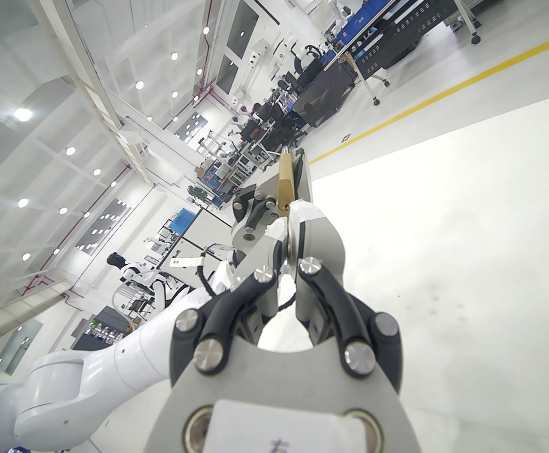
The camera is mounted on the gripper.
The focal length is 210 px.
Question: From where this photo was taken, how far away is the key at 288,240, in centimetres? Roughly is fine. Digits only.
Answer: 11

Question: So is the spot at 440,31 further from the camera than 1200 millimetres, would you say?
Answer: yes

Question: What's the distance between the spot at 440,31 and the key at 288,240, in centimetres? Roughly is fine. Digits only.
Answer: 366

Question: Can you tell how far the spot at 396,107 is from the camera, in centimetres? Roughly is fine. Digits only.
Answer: 204

